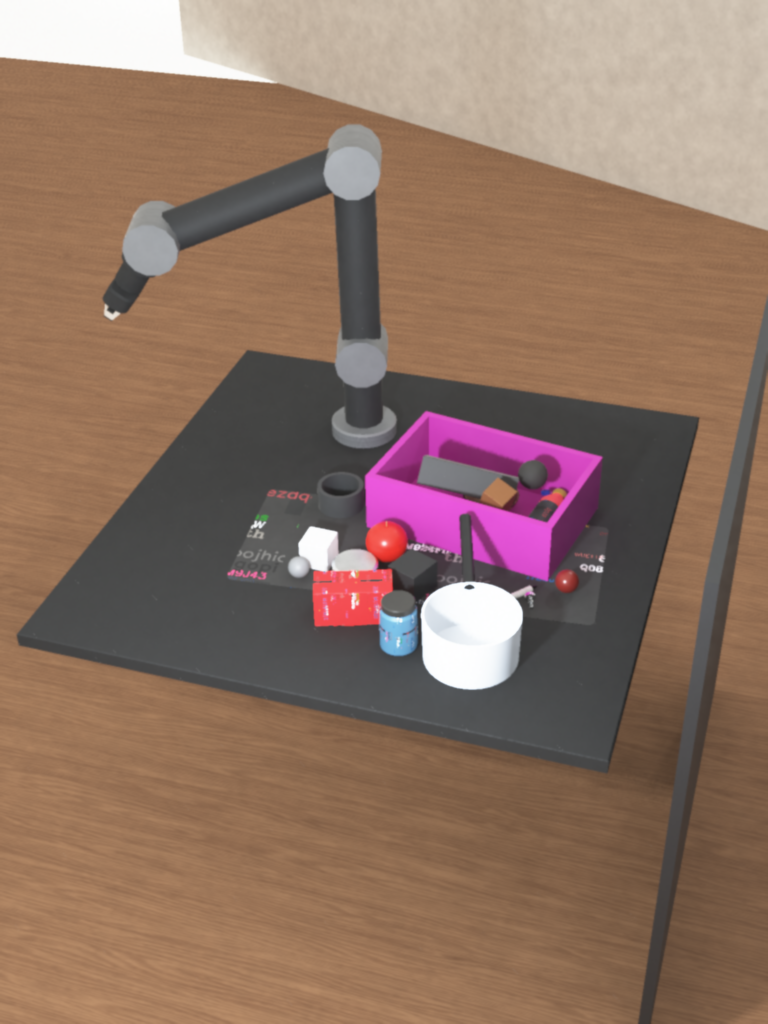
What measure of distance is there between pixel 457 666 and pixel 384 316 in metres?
2.894

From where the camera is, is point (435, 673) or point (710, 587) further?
point (435, 673)

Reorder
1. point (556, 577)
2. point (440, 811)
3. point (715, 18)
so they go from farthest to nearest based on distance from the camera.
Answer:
point (715, 18)
point (440, 811)
point (556, 577)

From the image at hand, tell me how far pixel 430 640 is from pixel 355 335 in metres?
0.763

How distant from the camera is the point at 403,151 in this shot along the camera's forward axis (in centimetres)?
633.0

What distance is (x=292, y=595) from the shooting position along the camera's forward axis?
2559 mm

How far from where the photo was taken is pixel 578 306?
5.088m

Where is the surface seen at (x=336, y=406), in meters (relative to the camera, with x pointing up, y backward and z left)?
(0.234, -3.091, 0.105)

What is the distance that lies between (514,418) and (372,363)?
0.380 metres

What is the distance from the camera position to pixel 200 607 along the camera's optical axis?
253.5 centimetres

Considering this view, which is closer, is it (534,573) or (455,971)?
(534,573)

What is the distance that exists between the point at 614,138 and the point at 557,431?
10.714 feet

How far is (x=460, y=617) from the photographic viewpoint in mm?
2468

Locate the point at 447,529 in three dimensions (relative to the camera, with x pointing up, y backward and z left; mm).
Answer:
(-33, -2629, -120)

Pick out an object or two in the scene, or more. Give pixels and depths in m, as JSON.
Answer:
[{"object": "pot", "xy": [471, 625], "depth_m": 2.476}]

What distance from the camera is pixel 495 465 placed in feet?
9.229

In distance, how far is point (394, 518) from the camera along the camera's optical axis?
105.48 inches

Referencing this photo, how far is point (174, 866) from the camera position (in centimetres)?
302.4
